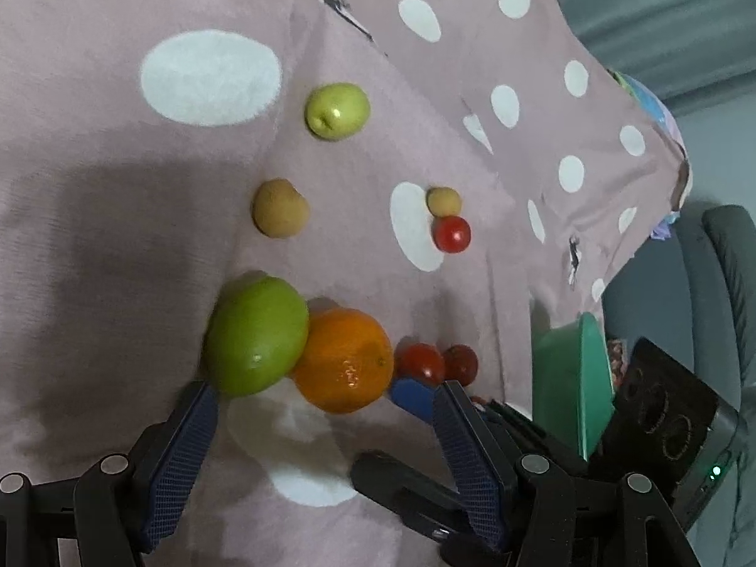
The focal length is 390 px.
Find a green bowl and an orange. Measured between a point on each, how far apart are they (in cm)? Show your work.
Green bowl: pixel (576, 383), depth ≈ 25.6 cm
Orange: pixel (345, 360), depth ≈ 15.3 cm
Gap across the image ≈ 19.7 cm
Depth gap = 25.6 − 15.3 = 10.3 cm
Straight-line distance = √(gap across the image² + depth gap²) = √(19.7² + 10.3²) = 22.2 cm
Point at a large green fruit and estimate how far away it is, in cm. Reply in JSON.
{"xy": [258, 336], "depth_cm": 13.5}
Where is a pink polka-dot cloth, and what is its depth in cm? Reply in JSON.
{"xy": [17, 139], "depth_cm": 10.3}
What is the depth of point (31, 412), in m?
0.089
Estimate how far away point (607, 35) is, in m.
0.784
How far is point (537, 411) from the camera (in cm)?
27.8
